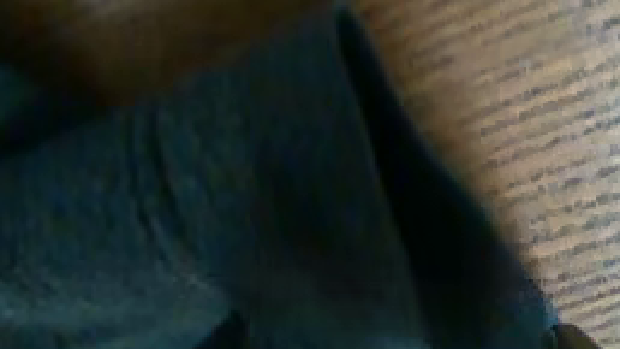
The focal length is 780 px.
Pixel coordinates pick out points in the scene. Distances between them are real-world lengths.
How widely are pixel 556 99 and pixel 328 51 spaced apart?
0.089 ft

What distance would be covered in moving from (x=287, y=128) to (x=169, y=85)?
0.02 m

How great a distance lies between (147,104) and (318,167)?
2.1 cm

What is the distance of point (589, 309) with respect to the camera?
10.0cm

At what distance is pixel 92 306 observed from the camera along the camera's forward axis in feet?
0.33

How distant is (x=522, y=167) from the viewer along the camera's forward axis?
9.2cm

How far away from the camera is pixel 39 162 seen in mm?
94

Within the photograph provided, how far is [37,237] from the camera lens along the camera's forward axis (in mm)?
96

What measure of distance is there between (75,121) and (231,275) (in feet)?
0.08

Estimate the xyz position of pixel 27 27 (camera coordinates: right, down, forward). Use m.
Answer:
(-0.032, -0.017, 0.093)

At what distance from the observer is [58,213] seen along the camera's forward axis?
94 millimetres

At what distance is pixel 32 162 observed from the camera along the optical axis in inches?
3.73

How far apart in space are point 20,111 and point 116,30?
1.5 cm

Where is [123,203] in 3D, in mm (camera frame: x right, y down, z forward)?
(-21, 3, 92)

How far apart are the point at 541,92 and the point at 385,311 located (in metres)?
0.03

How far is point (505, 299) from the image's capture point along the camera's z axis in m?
0.10

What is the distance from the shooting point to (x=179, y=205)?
0.09m

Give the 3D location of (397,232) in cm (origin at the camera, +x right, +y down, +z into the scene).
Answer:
(1.0, 0.6, 9.0)
